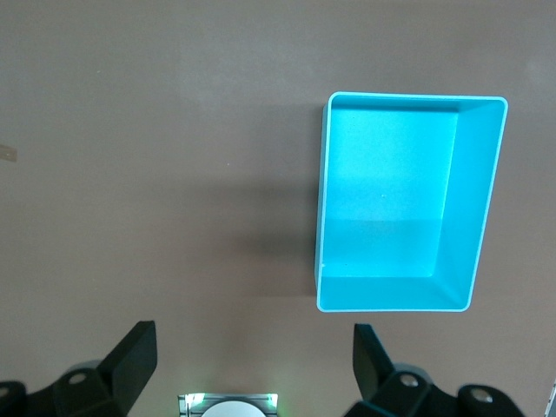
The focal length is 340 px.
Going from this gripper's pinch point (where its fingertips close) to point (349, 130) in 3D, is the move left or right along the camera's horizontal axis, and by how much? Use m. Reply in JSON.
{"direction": "right", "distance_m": 0.123}

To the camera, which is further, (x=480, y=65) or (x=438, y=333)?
(x=438, y=333)

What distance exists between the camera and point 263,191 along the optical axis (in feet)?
1.847

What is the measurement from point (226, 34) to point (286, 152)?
0.198 metres

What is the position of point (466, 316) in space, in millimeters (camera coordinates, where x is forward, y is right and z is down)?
(637, 357, 204)

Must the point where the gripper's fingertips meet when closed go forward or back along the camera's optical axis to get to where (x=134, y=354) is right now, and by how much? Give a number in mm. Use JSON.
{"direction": "back", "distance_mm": 37}

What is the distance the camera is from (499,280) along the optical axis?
0.620m

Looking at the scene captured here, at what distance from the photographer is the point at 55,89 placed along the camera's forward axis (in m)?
0.511

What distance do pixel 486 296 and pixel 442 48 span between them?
0.450 metres

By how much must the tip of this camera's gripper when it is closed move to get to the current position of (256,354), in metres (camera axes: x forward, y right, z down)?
(0.480, -0.034, 0.217)

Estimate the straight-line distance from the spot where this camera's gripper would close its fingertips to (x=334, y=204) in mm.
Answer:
426

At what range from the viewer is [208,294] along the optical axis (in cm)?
60.8

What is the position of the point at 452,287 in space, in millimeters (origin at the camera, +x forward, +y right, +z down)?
(555, 286, 129)

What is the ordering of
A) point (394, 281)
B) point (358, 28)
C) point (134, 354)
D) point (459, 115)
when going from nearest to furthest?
point (134, 354)
point (358, 28)
point (459, 115)
point (394, 281)

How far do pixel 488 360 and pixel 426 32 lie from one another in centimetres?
62.3

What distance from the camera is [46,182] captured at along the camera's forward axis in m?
0.547

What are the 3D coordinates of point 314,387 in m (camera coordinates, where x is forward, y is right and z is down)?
(0.669, 0.068, 0.357)

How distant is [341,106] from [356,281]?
0.983 feet

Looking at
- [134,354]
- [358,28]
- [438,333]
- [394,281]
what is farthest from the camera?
[438,333]

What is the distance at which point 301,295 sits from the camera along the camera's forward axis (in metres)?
0.615

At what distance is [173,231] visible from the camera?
1.889ft

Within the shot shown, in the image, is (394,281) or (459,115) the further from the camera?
(394,281)

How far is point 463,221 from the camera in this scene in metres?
0.529

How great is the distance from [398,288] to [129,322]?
48.9cm

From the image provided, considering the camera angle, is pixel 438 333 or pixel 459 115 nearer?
pixel 459 115

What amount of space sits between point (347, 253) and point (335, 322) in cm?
14.1

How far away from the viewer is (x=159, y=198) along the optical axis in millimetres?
560
